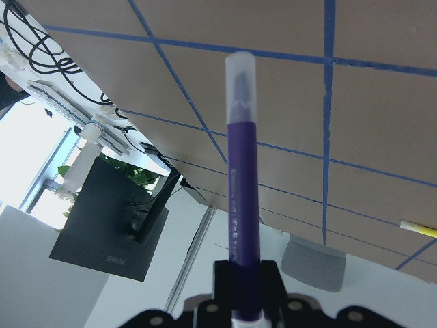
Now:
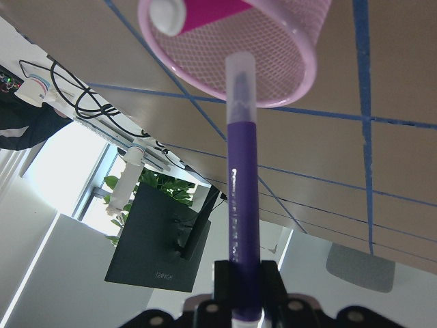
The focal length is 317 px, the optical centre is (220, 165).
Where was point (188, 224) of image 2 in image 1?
[144, 209]
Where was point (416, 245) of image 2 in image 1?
[366, 229]
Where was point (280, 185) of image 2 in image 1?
hidden
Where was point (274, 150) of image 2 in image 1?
hidden
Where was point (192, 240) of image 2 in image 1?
[148, 224]
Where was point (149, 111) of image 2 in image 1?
[110, 63]
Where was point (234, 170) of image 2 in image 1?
moved
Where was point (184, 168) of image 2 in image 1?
[145, 151]
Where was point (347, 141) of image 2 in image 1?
[309, 94]
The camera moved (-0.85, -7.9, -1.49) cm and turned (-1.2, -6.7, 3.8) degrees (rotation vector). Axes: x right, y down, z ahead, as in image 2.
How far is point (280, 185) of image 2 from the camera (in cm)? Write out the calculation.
In image 1: hidden, so can't triangulate
Depth ≈ 72.1 cm
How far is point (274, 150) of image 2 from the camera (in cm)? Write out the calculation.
In image 1: hidden, so can't triangulate
Depth ≈ 53.1 cm
